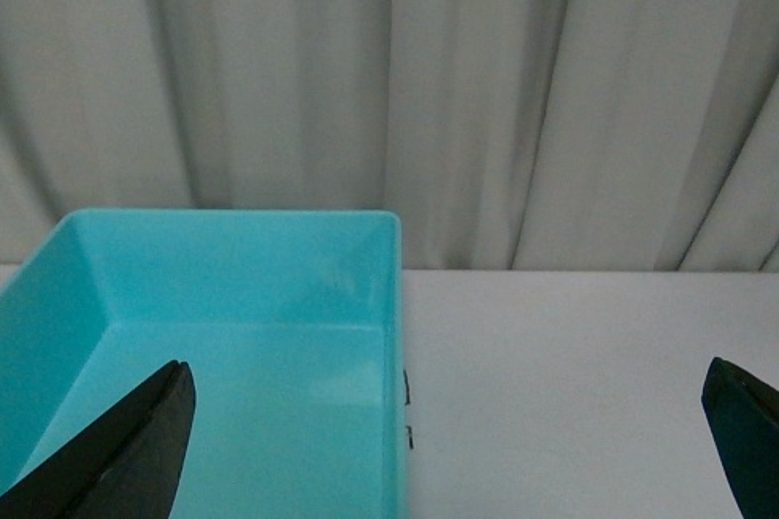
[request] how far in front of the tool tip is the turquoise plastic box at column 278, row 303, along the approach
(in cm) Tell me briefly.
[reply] That'd be 32.7 centimetres.
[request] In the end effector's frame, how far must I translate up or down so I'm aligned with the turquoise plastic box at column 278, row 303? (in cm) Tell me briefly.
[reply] Shift 22.8 centimetres down.
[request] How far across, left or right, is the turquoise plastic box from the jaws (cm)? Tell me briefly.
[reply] I'd say 8.9 centimetres left.
